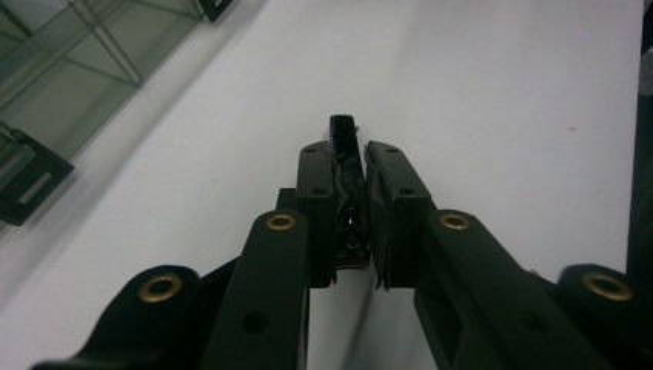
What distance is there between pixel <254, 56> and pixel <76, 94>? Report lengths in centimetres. I get 7.3 centimetres.
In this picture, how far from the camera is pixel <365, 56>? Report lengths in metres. Around 0.150 metres.
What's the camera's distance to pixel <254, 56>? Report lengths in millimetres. That's 155 millimetres.
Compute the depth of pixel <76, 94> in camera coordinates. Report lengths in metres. Roughly 0.124 metres.
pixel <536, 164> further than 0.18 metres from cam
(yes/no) no
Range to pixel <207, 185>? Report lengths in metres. Approximately 0.125 metres.
